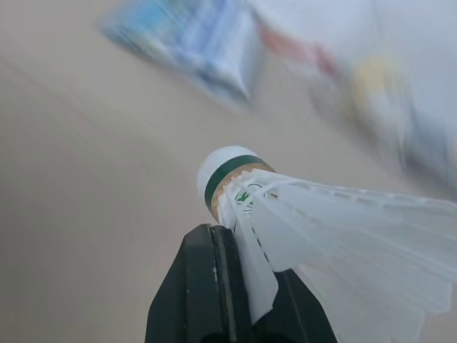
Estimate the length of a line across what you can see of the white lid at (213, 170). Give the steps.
True size ≈ 2.1 cm
Opposite edges: (197, 183), (243, 147)
Size in pixels = √((243 - 197)² + (183 - 147)²) = 58 px
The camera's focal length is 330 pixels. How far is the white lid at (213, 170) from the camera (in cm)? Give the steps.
Distance = focal length · true size / size in pixels = 330 · 2.1 / 58 = 11.9 cm
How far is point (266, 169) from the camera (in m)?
0.106
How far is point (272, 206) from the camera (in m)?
0.085
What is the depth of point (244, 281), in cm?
6.7
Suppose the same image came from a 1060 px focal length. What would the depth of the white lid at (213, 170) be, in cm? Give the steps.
Distance = focal length · true size / size in pixels = 1060 · 2.1 / 58 = 38.4 cm
